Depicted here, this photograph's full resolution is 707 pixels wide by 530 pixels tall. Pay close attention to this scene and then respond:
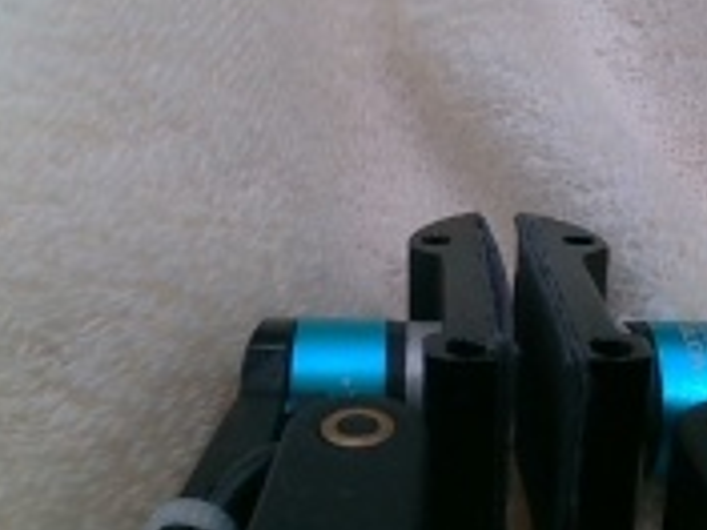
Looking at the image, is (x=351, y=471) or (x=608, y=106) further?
(x=608, y=106)

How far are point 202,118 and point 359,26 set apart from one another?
3.5 centimetres

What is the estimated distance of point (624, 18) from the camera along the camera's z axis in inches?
5.81

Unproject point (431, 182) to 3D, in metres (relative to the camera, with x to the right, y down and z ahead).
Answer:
(0.012, -0.012, 0.129)

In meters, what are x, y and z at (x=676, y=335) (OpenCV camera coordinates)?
(0.032, 0.007, 0.083)

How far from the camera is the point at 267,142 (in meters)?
0.126

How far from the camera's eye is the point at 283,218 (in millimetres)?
119

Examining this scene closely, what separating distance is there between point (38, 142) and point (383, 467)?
0.072 m

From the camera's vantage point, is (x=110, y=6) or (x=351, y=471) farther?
(x=110, y=6)

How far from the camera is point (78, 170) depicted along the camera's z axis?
114mm

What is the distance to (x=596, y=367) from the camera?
3.04 inches

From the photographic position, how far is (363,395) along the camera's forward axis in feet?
0.275

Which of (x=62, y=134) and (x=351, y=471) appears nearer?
(x=351, y=471)

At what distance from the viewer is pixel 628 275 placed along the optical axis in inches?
4.43

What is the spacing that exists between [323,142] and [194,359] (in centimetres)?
4.2

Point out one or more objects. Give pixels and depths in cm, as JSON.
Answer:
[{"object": "towel", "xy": [166, 170], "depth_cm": 11.8}]

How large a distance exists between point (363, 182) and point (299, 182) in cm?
1.0

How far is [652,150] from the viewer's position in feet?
0.419
